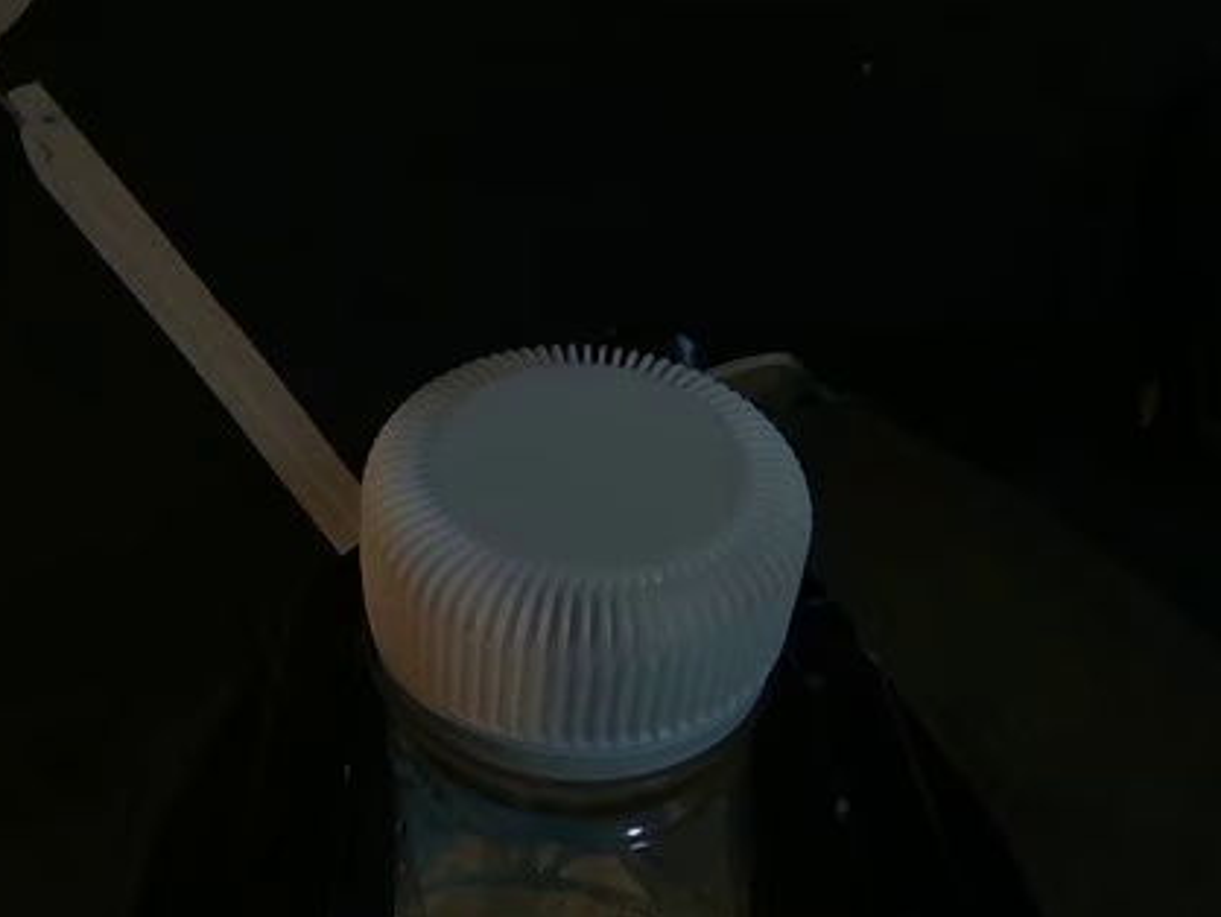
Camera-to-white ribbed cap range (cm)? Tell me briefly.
The depth is 7 cm.
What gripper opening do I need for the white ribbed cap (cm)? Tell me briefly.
3 cm or so.
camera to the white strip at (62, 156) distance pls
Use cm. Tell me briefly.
59 cm, roughly.
